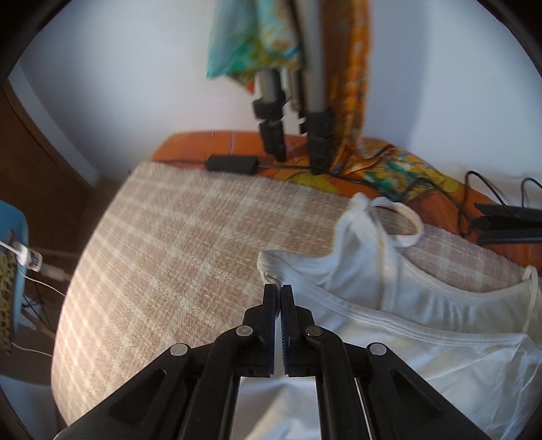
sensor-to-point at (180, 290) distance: 0.17 m
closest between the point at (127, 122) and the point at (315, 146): the point at (315, 146)
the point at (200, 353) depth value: 0.06 m
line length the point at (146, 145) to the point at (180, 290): 0.46 m
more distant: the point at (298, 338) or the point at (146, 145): the point at (146, 145)
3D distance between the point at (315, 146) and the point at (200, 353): 0.18 m
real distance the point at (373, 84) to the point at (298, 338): 0.21 m
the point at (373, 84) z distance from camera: 0.14 m
